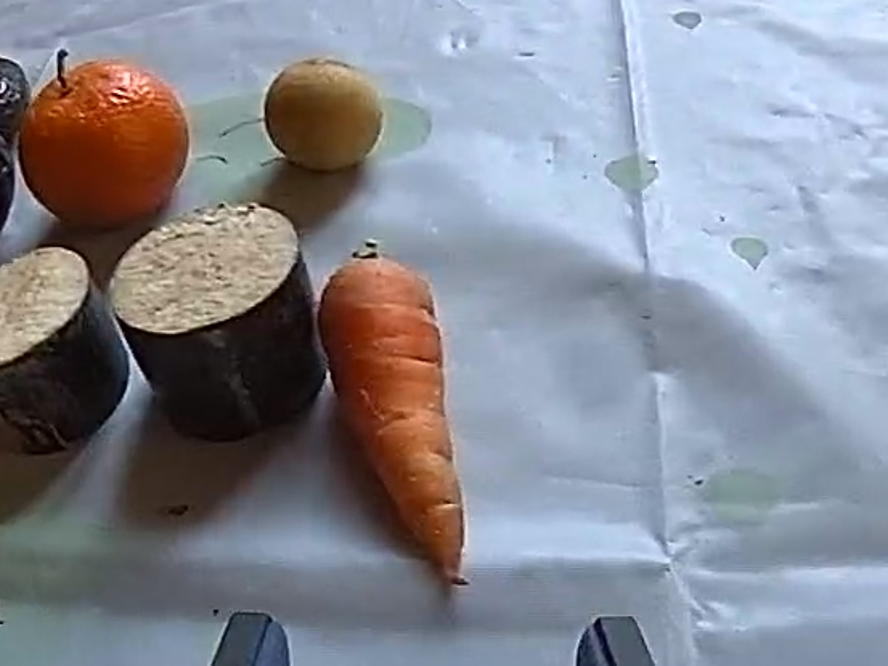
Edge to edge, the carrot spans 1.7 centimeters.
In the real world, the longest dimension of the carrot is about 5.7 centimeters.
